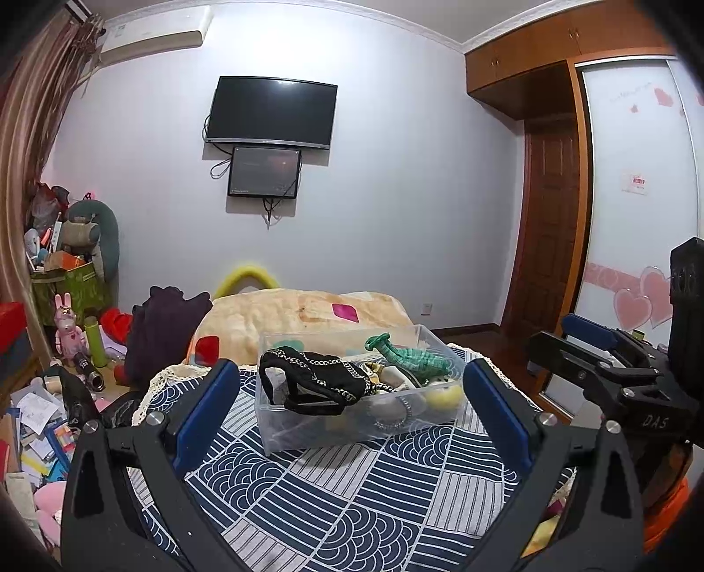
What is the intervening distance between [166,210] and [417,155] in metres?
1.661

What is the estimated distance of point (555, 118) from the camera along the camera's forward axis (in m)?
1.473

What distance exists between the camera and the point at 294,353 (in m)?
0.270

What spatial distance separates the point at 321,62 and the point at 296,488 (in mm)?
1971

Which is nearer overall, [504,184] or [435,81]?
[435,81]

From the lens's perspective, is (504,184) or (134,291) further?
(504,184)

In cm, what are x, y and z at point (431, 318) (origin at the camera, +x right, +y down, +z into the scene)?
(63.9, 27.3, 210.4)

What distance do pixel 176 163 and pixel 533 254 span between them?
2.713 m

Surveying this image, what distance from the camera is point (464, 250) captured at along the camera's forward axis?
2.022 meters

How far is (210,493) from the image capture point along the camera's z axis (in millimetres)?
178

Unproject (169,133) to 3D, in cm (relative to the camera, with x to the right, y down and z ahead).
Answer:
(-109.2, -90.4, 115.2)

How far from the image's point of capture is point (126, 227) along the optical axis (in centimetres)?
120.8

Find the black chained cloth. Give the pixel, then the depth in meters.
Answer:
[308, 383], 0.225 meters

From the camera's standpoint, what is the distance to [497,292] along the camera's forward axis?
2.290m

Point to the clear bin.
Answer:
(282, 423)

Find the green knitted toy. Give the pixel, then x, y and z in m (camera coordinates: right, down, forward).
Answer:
[409,357], at (0.074, 0.093, 0.334)

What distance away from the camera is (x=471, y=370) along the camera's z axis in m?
0.103

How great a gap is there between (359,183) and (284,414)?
1589 millimetres

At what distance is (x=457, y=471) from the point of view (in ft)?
0.740

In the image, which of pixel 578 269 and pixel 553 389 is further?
pixel 553 389
